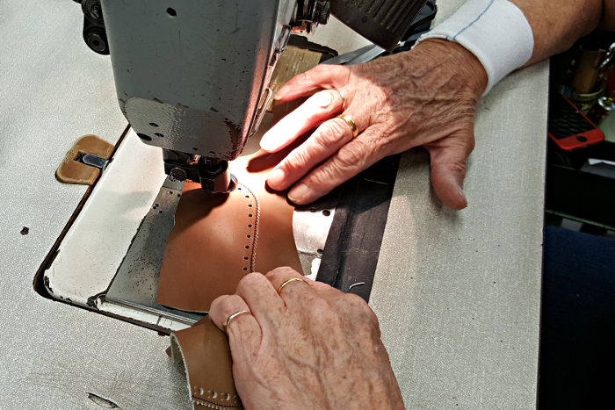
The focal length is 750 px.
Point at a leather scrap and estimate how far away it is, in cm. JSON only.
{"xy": [227, 236], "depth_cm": 49.6}
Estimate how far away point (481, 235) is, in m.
0.52
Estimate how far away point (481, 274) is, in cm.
50.5
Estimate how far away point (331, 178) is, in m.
0.52
